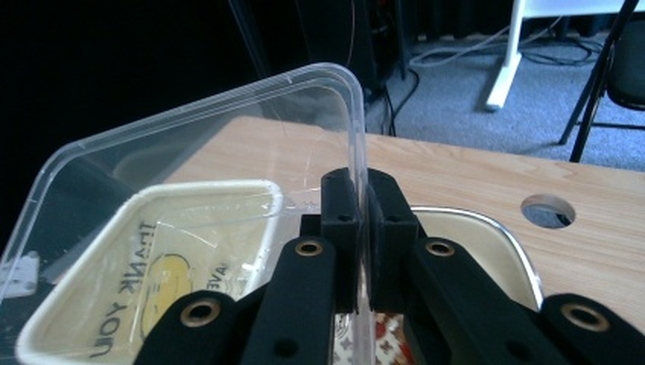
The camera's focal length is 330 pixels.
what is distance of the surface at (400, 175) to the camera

approx. 45 centimetres

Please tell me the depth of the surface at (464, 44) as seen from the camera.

approx. 190 centimetres

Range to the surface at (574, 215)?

approx. 35 centimetres

